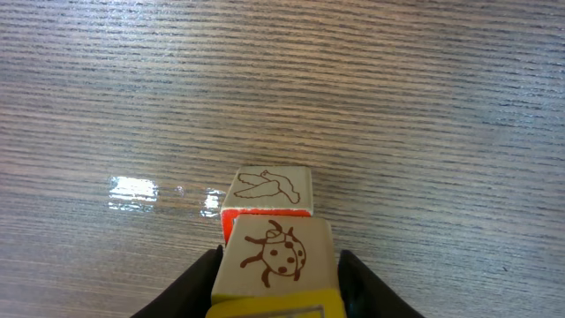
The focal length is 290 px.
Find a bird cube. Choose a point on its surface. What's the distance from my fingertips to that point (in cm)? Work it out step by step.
Where the fingertips would meet: at (279, 263), depth ≈ 9.5 cm
Bird cube: at (271, 189), depth ≈ 9.9 cm
Ahead = object depth − fingertip depth = 9.9 − 9.5 = 0.4 cm
Right of the fingertips ≈ -0.3 cm
Down from the fingertips ≈ -2.4 cm
Straight-line distance = √(ahead² + right² + down²) = √(0.4² + (-0.3)² + (-2.4)²) = 2.5 cm
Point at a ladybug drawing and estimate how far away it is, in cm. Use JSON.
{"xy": [281, 254], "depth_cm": 7.6}
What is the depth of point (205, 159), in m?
0.118
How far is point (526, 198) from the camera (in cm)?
11.5
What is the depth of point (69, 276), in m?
0.154
